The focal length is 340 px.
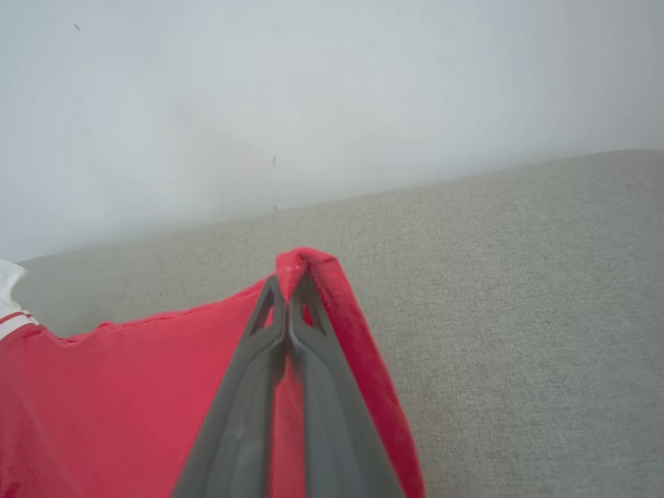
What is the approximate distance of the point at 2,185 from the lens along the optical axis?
0.553 m

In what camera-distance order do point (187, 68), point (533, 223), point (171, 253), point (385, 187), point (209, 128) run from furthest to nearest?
1. point (385, 187)
2. point (209, 128)
3. point (187, 68)
4. point (171, 253)
5. point (533, 223)

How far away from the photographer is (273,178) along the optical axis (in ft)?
1.833

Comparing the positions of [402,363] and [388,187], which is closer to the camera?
[402,363]

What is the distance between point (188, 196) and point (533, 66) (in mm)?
536

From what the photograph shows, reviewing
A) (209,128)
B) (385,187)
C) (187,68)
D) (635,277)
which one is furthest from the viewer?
(385,187)

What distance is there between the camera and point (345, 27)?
425mm

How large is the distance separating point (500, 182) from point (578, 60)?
0.719ft

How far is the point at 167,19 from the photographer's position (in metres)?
0.410

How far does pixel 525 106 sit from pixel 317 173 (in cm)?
30.1

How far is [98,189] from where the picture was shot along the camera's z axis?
0.564m

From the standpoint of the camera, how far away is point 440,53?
1.461 ft

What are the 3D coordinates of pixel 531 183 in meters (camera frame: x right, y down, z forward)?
(0.206, -0.067, 0.372)

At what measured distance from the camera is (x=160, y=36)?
422 mm

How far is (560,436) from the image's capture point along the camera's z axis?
0.197 meters

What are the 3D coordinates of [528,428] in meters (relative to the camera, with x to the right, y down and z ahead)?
(0.118, 0.108, 0.203)

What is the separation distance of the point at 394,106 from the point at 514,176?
0.620ft

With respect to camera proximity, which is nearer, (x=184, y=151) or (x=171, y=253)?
(x=171, y=253)

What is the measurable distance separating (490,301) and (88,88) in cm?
57.2

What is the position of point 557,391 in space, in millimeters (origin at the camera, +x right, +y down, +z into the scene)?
(142, 90, 215)

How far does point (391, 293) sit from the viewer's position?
0.288 m

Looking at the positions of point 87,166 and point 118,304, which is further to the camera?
point 87,166

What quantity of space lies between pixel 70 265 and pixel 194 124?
26.7 cm
